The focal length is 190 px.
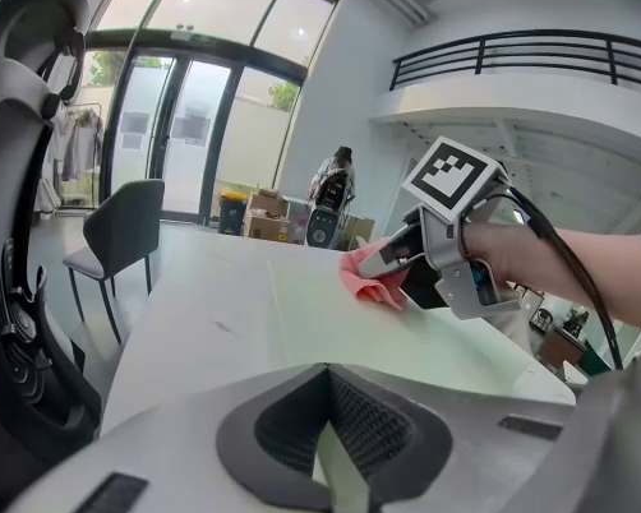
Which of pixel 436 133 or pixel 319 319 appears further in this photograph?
pixel 436 133

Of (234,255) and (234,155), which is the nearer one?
(234,255)

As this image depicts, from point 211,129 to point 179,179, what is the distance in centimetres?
83.0

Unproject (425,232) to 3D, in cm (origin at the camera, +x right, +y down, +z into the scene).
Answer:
(9.1, -2.1, 15.5)

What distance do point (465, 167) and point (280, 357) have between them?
24.4 cm

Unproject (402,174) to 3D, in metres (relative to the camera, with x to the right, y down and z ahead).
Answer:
(1.678, -1.720, 3.666)

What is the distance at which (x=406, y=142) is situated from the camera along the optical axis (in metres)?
3.365

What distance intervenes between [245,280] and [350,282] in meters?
0.164

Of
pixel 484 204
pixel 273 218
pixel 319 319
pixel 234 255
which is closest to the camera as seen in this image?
pixel 484 204

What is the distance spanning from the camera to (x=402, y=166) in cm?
358.1

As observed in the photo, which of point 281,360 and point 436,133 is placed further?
point 436,133

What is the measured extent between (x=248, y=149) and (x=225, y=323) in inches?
122.41

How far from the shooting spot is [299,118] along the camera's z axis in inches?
99.02

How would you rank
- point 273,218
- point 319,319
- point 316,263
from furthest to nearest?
point 273,218 > point 316,263 > point 319,319

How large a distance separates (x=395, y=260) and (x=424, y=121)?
3705 mm

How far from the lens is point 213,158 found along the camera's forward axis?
8.013 ft

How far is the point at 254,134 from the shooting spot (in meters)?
2.574

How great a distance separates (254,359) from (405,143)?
170.32 inches

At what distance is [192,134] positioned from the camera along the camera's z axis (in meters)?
2.187

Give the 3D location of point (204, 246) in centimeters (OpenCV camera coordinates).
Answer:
(-23.3, -2.2, 36.0)

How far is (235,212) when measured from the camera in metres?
2.566

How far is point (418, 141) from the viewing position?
335.6cm

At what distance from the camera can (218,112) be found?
221.4 centimetres
